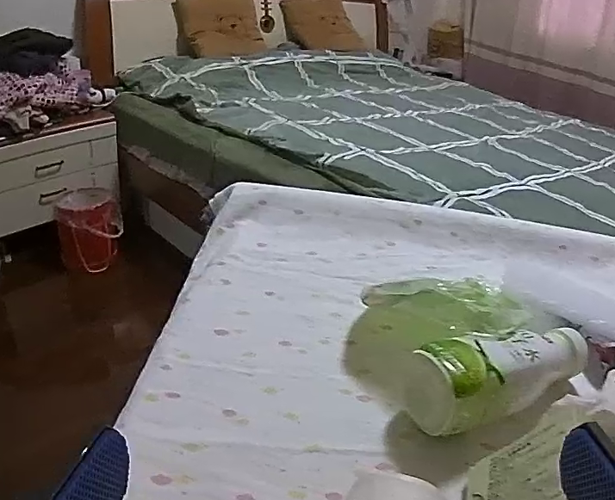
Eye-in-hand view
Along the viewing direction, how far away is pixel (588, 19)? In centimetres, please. I'd say 281.5 centimetres.
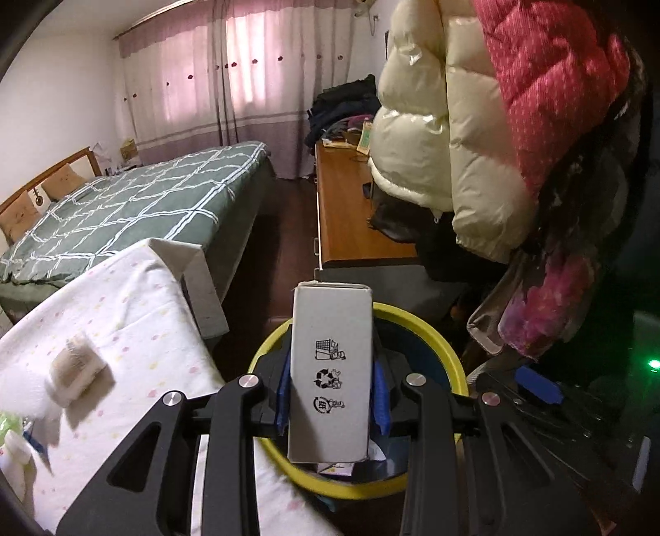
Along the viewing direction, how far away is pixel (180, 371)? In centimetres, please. I'd say 19.6 centimetres.
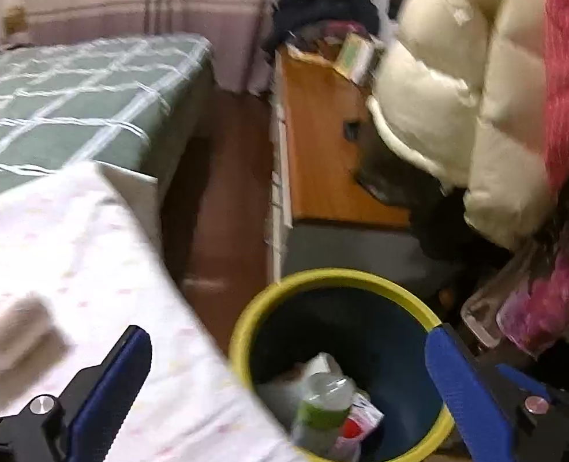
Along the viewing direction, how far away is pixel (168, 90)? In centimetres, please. I'd say 121.1 centimetres.
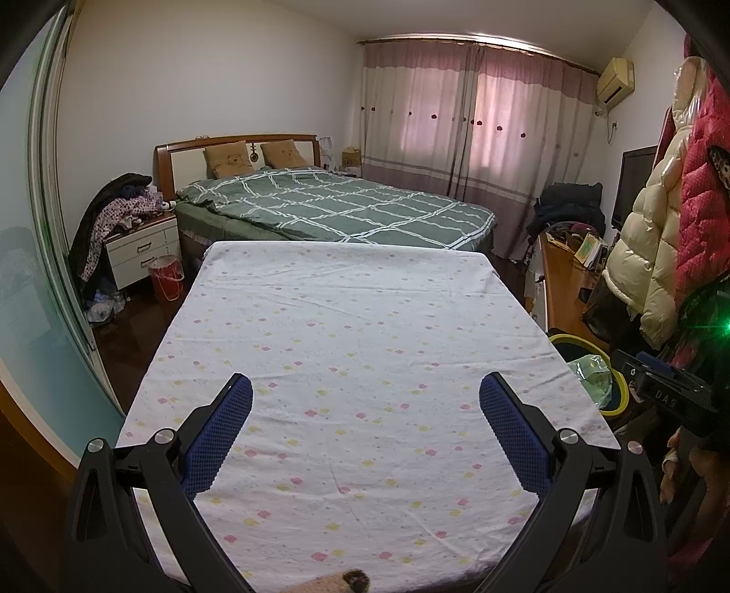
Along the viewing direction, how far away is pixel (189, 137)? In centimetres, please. I'd say 178.4 centimetres.
